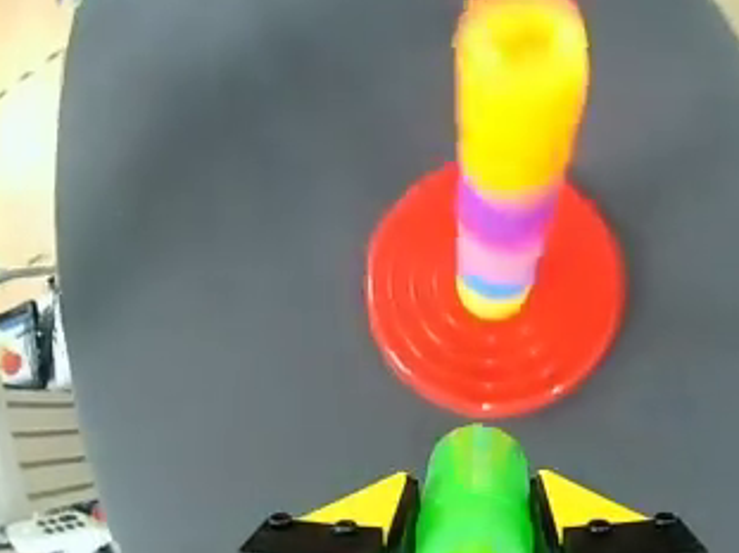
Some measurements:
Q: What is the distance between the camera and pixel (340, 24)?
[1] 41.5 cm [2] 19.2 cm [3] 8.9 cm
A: 1
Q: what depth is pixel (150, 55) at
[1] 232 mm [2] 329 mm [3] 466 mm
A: 3
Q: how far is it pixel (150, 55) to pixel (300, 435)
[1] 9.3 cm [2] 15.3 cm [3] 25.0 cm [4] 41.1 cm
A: 4
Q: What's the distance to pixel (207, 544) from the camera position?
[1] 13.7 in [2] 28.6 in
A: 1
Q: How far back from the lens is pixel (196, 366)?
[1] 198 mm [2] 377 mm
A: 2
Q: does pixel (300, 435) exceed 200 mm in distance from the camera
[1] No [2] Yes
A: 2
